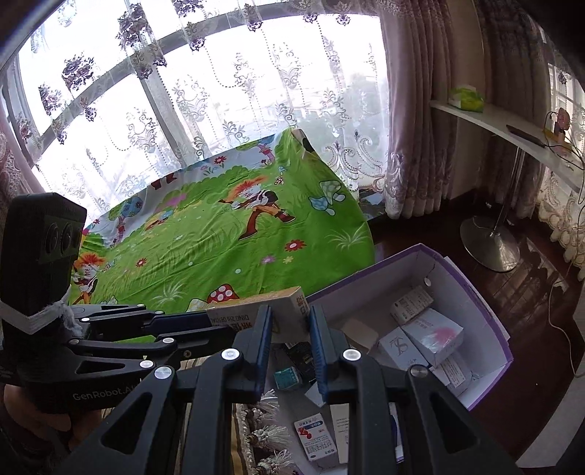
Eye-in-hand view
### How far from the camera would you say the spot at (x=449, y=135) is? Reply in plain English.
Close to 77.1 centimetres.

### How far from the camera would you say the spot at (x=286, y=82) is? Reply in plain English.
Close to 64.8 centimetres.

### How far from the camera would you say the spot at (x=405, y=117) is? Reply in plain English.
Close to 67.6 centimetres.

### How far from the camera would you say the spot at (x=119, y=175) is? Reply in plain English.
Close to 68.9 centimetres.

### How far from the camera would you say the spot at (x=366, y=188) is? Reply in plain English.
Close to 114.5 centimetres.

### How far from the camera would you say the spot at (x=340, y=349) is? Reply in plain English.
Close to 8.4 centimetres.

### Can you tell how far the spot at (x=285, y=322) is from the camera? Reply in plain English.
Close to 12.3 centimetres.

